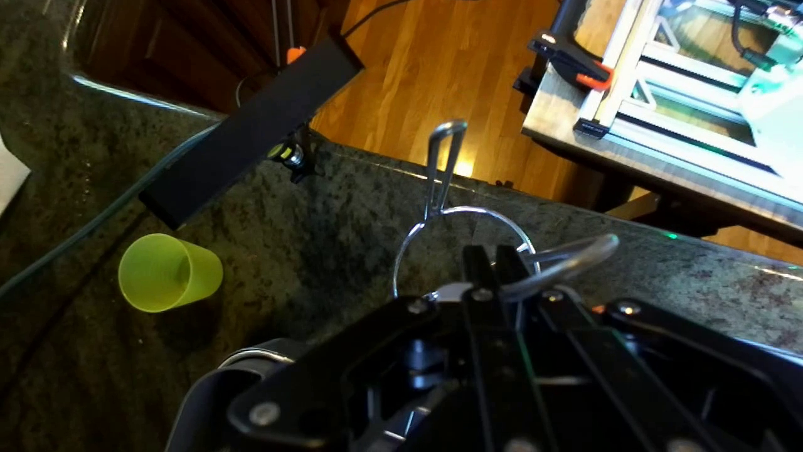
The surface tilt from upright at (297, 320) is 90°.
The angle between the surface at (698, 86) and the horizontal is 7°.
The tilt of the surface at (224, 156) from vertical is 69°.
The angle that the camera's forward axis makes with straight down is 10°.
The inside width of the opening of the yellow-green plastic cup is 7.1 cm.
